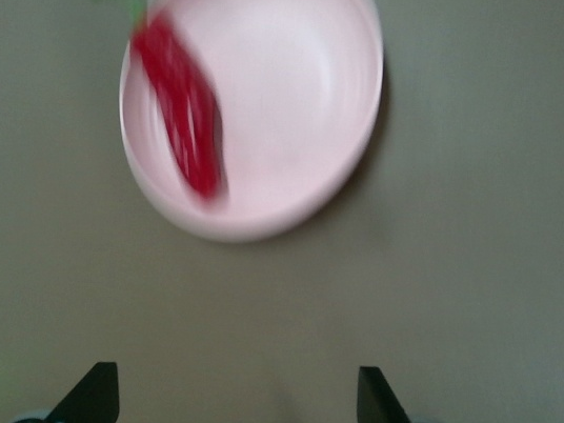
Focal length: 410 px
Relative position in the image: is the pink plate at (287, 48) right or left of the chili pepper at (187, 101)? Right
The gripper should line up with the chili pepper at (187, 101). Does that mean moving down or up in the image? Up
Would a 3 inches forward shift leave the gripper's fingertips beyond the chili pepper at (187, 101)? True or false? False
